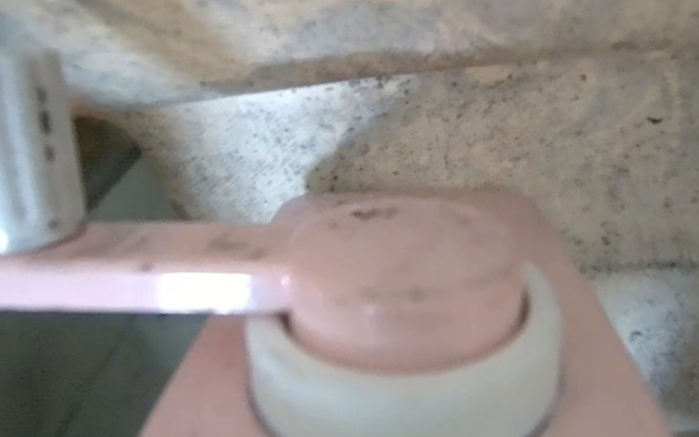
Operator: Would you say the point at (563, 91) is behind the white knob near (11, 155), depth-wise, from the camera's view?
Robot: Yes.
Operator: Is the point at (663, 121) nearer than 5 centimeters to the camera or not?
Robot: No.
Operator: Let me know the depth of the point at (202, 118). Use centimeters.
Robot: 11 centimeters.
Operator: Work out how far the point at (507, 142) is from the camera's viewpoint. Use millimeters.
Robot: 105 millimeters.
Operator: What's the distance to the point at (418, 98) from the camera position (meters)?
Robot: 0.10 meters.
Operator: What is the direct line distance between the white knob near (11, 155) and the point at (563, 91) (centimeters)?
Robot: 9 centimeters.
